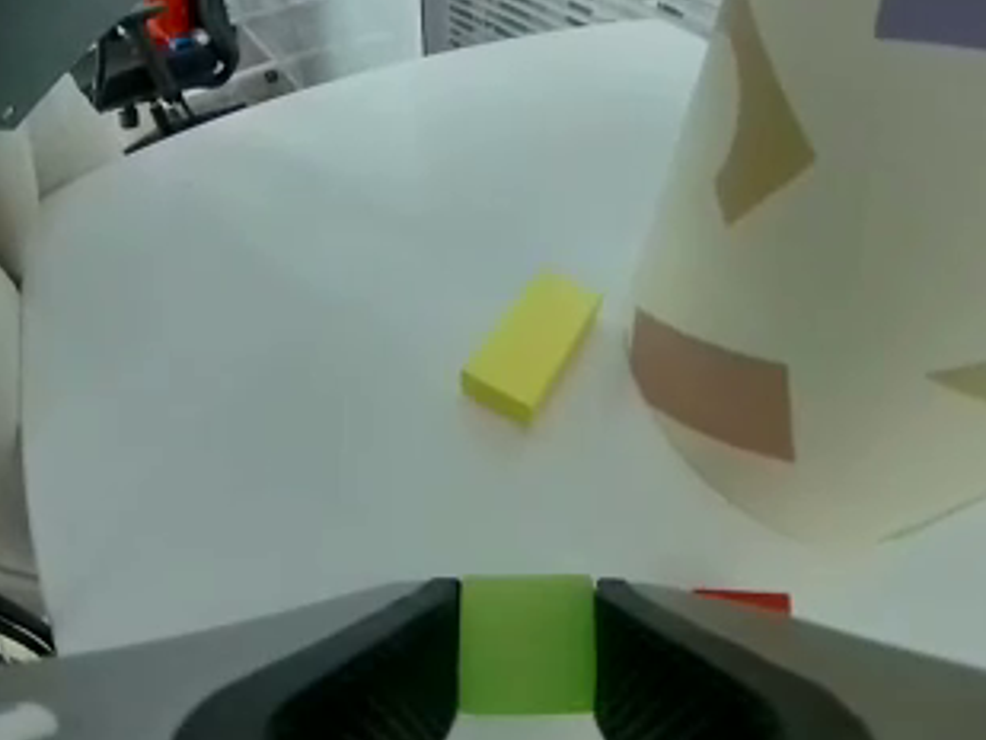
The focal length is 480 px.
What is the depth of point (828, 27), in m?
0.071
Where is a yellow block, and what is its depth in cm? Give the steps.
Location: (534, 346)
Edge pixels: (499, 323), (566, 366)
Apparent span = sqrt((566 - 499)^2 + (366 - 323)^2) = 80 px
Real span ≈ 3.0 cm
Depth = focal length * real span / apparent span = 480 * 3.0 / 80 = 18.0 cm
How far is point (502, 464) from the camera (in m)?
0.163
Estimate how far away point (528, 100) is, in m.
0.324
